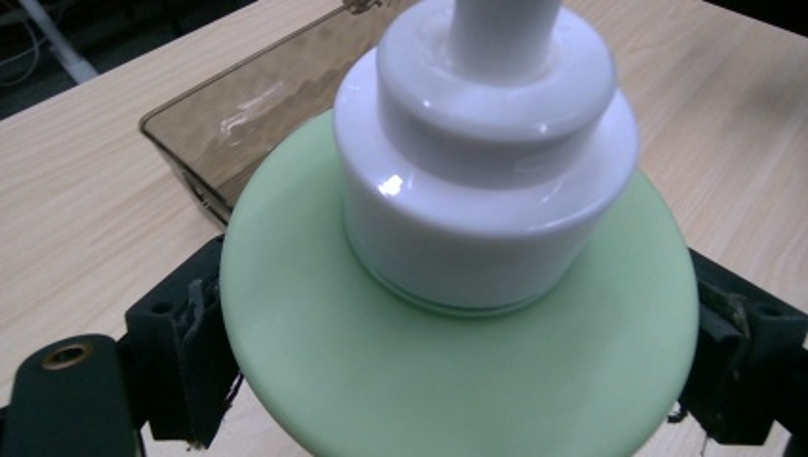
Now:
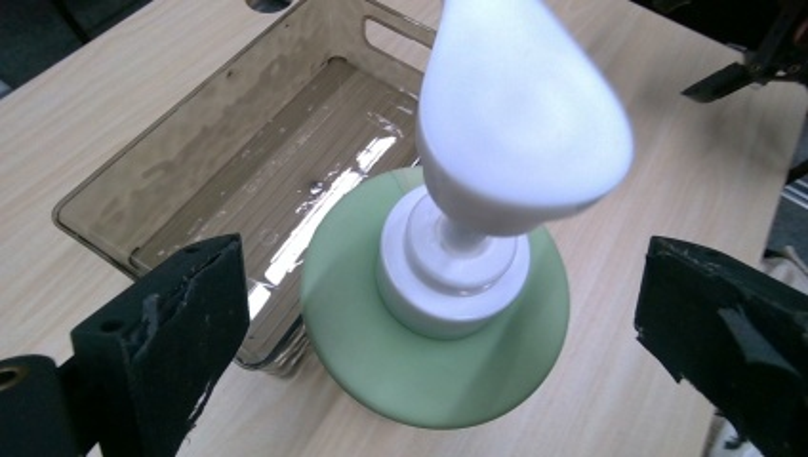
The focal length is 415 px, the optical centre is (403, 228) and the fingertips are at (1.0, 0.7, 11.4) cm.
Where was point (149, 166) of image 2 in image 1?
[235, 103]
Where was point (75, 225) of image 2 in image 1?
[156, 133]
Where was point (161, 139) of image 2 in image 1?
[249, 79]
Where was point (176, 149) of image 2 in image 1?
[261, 94]
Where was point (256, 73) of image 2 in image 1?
[347, 36]
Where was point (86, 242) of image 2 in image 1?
[161, 147]
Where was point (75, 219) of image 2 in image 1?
[158, 129]
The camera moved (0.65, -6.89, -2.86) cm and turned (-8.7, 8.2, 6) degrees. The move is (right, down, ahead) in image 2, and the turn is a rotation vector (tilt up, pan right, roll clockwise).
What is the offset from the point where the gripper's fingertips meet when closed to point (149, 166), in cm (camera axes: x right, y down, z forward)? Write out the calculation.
Same point in image 1: (235, 103)
Lens distortion: small
Without the rotation = (235, 103) rotated by (8.7, -8.2, -6) degrees = (130, 42)
Disparity in y = 42 - 166 = -124 px
Pixels from centre = 42 - 228 = -186 px
Depth = (focal length · move down - pixels from centre · move ahead) / disparity = (415 · (-6.89) - (-186) · (-2.86)) / (-124) = (-2859.35 - 531.96) / (-124) = -3391.31 / (-124) = 27.3 cm
Right of the camera ≈ -16.9 cm
Down from the camera ≈ -4.1 cm
Offset = (right, down, depth) - fingertips = (-16.9, -4.1, 27.3) - (1.0, 0.7, 11.4) = (-17.9, -4.8, 15.9) cm
Between the fingers? no
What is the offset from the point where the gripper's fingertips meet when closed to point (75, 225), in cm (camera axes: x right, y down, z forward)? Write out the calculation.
Same point in image 1: (156, 133)
Lens distortion: small
Without the rotation = (156, 133) rotated by (8.7, -8.2, -6) degrees = (39, 84)
Disparity in y = 84 - 225 = -141 px
Pixels from centre = 84 - 228 = -144 px
Depth = (focal length · move down - pixels from centre · move ahead) / disparity = (415 · (-6.89) - (-144) · (-2.86)) / (-141) = (-2859.35 - 411.84) / (-141) = -3271.19 / (-141) = 23.2 cm
Right of the camera ≈ -18.6 cm
Down from the camera ≈ -0.2 cm
Offset = (right, down, depth) - fingertips = (-18.6, -0.2, 23.2) - (1.0, 0.7, 11.4) = (-19.6, -0.9, 11.8) cm
Between the fingers? no
